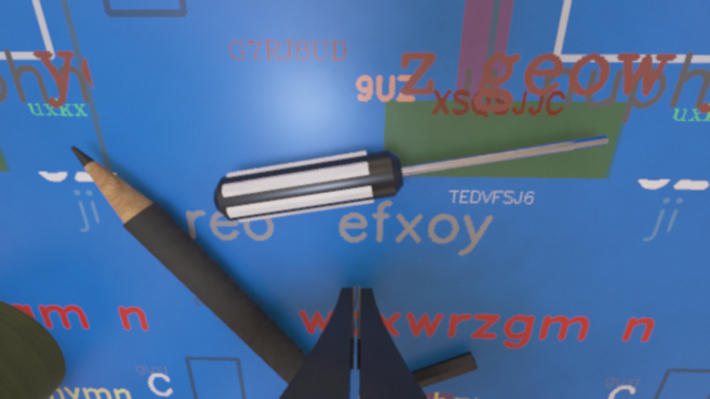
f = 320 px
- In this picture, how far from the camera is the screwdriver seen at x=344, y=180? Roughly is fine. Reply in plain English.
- Maybe 10 cm.
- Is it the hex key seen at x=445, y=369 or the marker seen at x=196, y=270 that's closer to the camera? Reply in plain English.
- The marker is nearer the lens.
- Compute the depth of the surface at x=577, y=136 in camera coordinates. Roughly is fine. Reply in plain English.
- I'd say 11 cm.
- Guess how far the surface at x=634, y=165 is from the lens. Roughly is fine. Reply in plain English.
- It's about 11 cm away.
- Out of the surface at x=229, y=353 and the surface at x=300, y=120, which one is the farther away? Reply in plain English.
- The surface at x=229, y=353 sits farther back.
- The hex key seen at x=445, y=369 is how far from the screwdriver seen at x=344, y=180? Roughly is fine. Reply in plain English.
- ~9 cm
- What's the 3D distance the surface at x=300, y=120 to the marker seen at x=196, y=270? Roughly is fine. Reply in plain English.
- Just about 6 cm.
